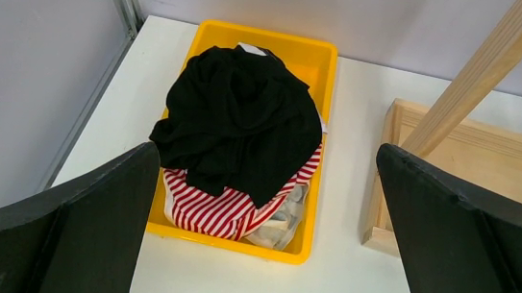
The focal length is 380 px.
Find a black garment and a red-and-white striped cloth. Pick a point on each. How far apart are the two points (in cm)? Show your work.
Black garment: pixel (241, 128), depth: about 43.1 cm
Red-and-white striped cloth: pixel (229, 216), depth: about 45.3 cm
Difference in the image plane: about 11.0 cm
Depth difference = 45.3 - 43.1 = 2.2 cm
Total distance = sqrt(difference in the image plane^2 + depth difference^2) = sqrt(11.0^2 + 2.2^2) = 11.2 cm
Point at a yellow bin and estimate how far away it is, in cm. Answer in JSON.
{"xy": [310, 59], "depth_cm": 68.3}
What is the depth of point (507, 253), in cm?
6.9
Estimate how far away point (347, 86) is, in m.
0.69
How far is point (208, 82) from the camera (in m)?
0.46
